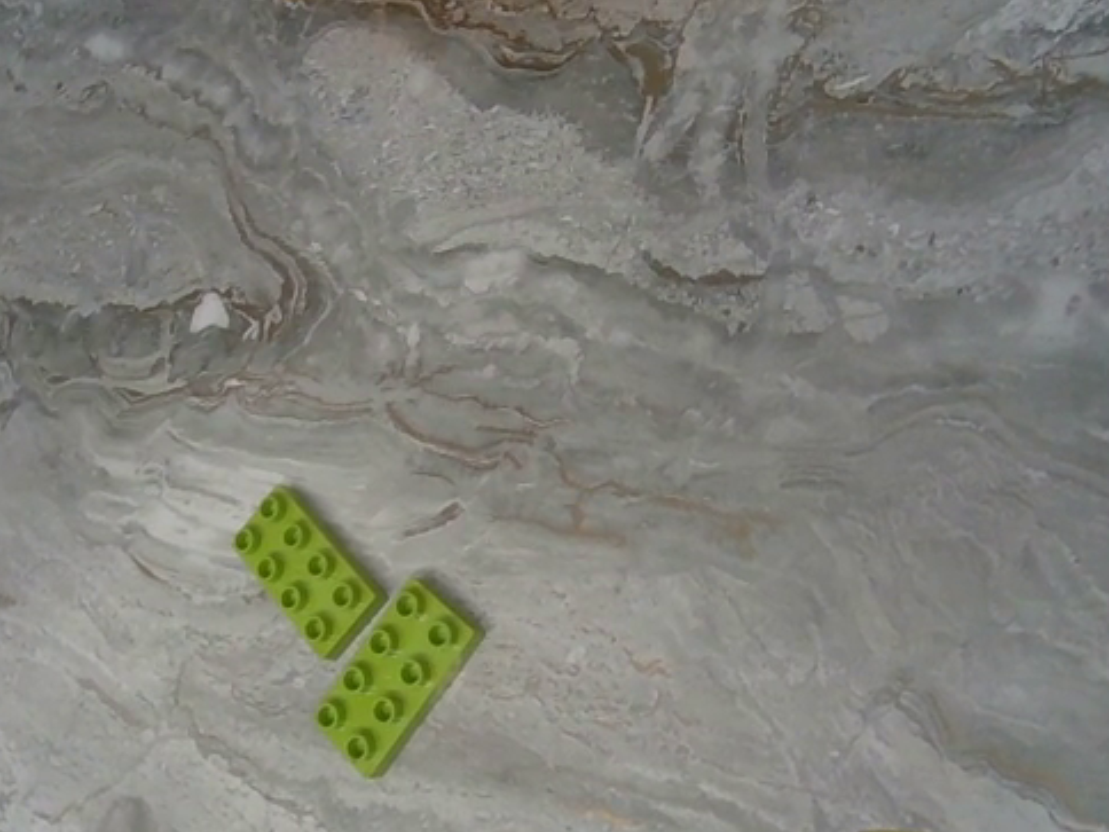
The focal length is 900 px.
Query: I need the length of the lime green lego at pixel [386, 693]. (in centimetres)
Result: 6.1 cm or so.
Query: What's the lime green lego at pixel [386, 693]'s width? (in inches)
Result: It's about 1.3 in across.
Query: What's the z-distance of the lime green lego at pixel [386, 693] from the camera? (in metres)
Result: About 0.306 m.
